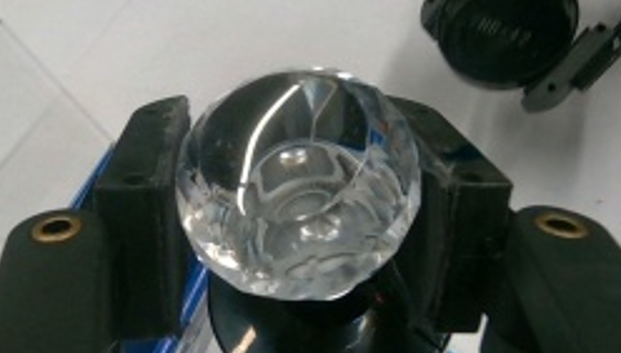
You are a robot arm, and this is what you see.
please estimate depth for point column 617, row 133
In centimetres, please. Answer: 28.4
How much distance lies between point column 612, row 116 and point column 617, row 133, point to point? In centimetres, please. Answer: 1.2
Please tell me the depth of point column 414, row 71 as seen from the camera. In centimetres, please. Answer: 32.1
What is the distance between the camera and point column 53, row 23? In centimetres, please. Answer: 38.0
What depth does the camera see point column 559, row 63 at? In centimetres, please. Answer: 22.0
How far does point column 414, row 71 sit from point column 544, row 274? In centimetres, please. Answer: 26.2
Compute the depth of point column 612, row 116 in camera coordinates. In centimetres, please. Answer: 29.1
